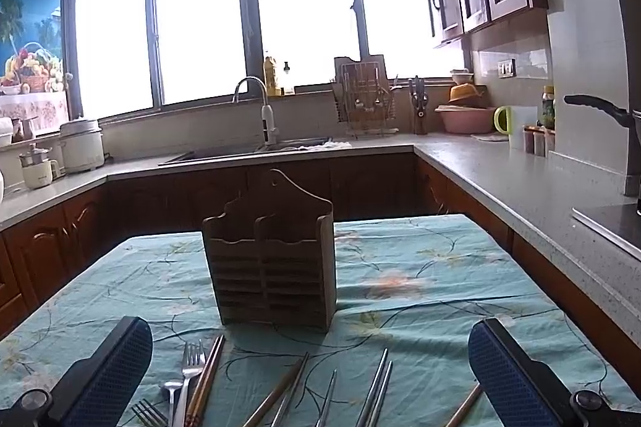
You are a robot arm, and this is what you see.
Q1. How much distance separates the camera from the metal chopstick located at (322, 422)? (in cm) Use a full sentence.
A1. The estimated depth of the metal chopstick located at (322, 422) from the camera is 30 cm.

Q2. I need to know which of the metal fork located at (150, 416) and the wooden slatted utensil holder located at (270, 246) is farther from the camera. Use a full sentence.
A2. Depth comparison of the metal fork located at (150, 416) and the wooden slatted utensil holder located at (270, 246): the farther is the wooden slatted utensil holder.

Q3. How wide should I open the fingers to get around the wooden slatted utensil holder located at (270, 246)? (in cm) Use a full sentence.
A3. The wooden slatted utensil holder located at (270, 246) has a width of 15 cm.

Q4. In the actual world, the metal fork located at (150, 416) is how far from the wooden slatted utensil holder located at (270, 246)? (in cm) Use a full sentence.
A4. The direct distance between the metal fork located at (150, 416) and the wooden slatted utensil holder located at (270, 246) works out to 23 cm.

